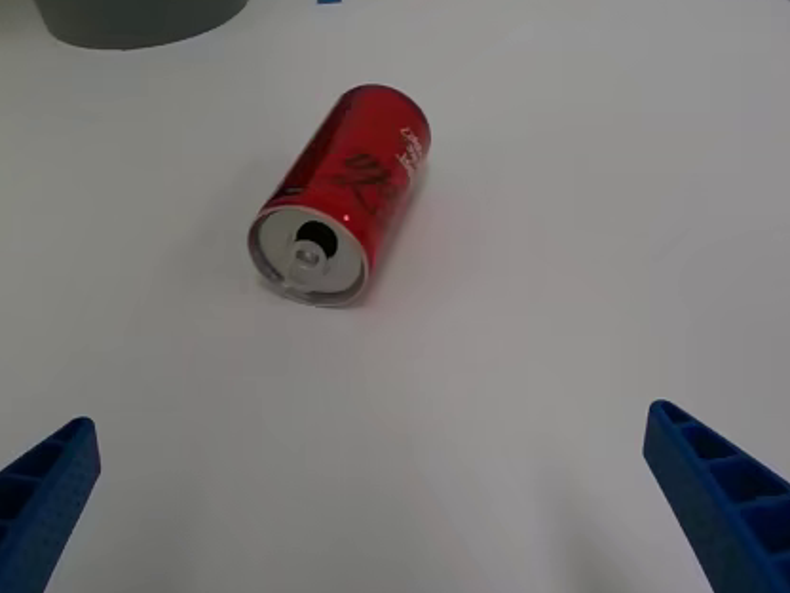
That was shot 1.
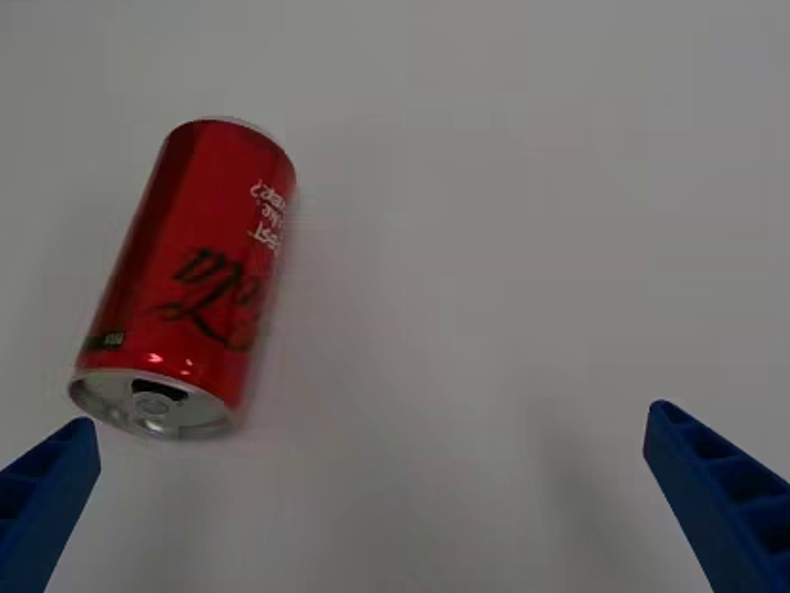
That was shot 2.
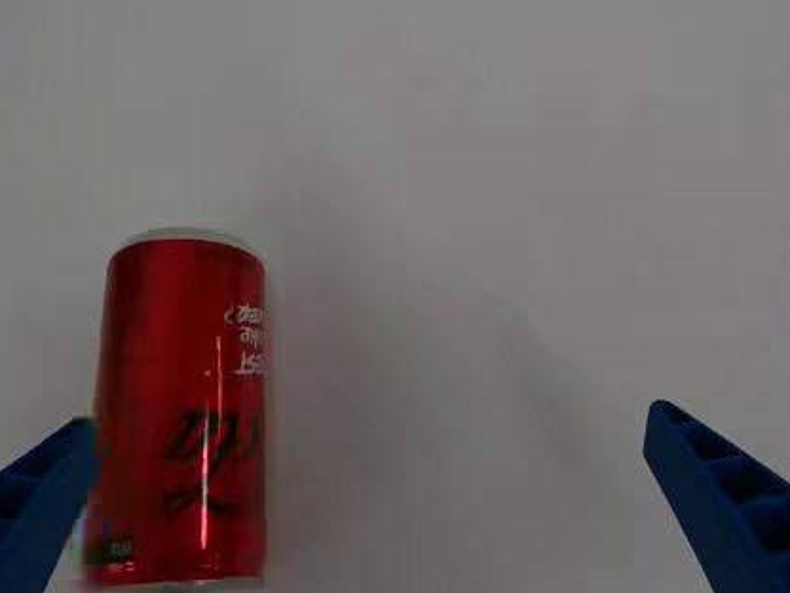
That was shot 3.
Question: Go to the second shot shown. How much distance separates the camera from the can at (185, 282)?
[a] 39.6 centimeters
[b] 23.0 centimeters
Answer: b

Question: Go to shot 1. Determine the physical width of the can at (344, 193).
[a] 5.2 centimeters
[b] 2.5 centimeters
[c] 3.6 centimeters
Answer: a

